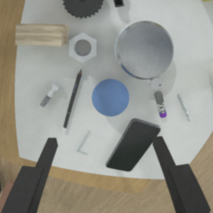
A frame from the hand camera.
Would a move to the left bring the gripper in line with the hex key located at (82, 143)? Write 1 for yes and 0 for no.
1

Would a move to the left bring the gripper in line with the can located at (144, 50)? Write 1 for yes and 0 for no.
0

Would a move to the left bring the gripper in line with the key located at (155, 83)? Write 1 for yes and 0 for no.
0

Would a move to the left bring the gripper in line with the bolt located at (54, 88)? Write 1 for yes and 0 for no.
1

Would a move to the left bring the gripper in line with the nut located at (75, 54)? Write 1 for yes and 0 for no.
1

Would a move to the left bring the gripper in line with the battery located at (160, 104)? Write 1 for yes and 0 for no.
0

